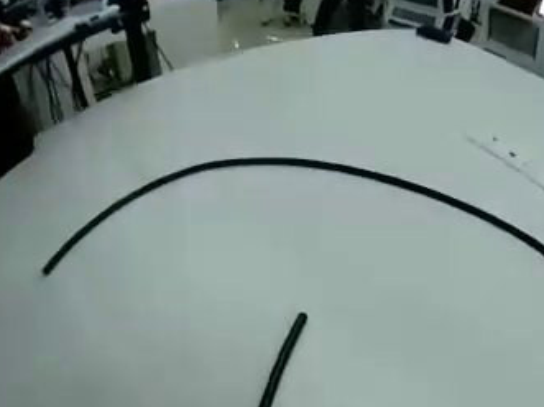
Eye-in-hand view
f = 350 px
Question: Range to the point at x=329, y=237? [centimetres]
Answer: Roughly 25.6 cm

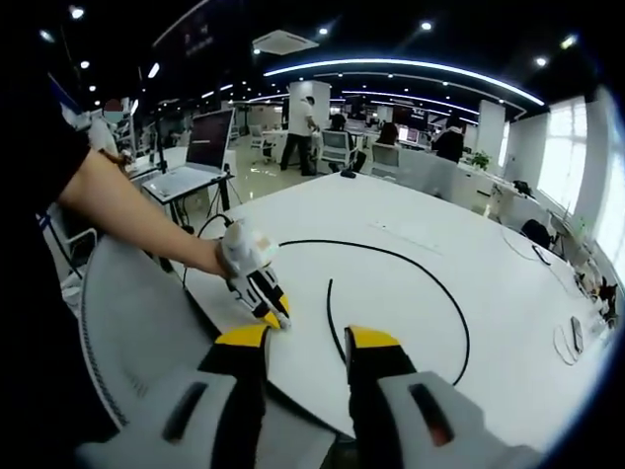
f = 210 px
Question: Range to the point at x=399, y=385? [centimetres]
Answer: Roughly 5.3 cm

